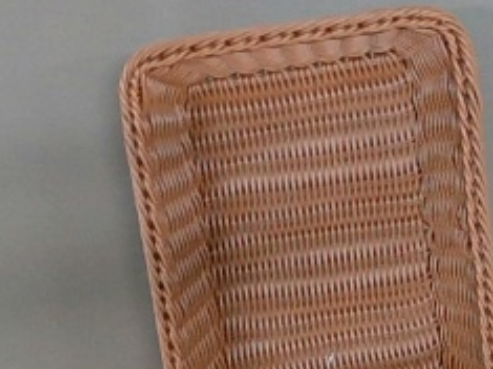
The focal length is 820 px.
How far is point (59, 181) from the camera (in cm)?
60.1
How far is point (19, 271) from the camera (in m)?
0.612
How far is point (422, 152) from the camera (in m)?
0.587
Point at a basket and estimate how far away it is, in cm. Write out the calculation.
Position in the image: (309, 156)
Edges: (149, 277), (490, 230)
Apparent size = √((490 - 149)² + (277 - 230)²) = 344 px
True size ≈ 23.3 cm
Depth = focal length · true size / apparent size = 820 · 23.3 / 344 = 55.5 cm
